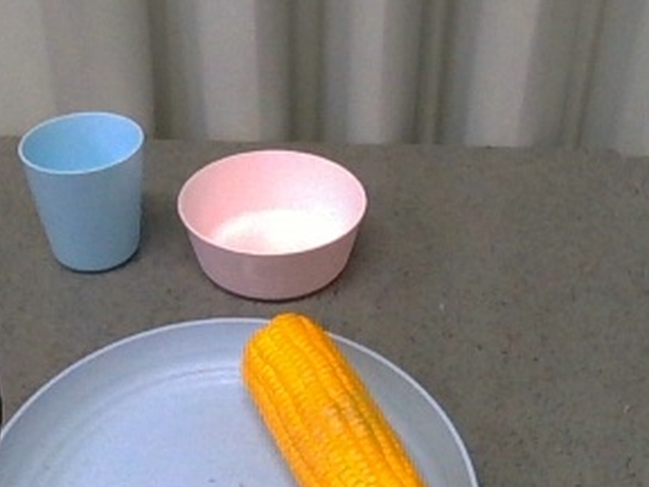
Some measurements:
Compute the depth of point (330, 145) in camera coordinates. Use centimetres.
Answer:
73.5 centimetres
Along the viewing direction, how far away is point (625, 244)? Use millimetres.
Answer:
619 millimetres
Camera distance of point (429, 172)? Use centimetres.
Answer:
70.1 centimetres
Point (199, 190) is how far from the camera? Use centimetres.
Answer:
59.9 centimetres
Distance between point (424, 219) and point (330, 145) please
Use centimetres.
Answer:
12.9 centimetres
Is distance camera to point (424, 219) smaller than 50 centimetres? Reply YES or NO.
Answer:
NO
